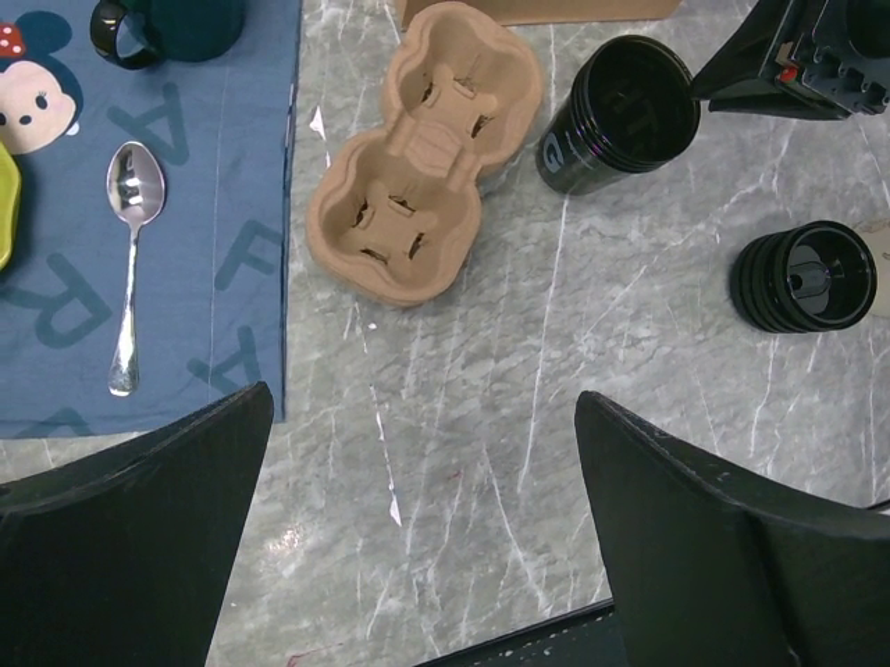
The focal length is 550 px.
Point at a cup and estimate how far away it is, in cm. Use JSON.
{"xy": [629, 117], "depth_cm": 40.8}
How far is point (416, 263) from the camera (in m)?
0.394
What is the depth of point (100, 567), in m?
0.078
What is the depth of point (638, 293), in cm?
47.4
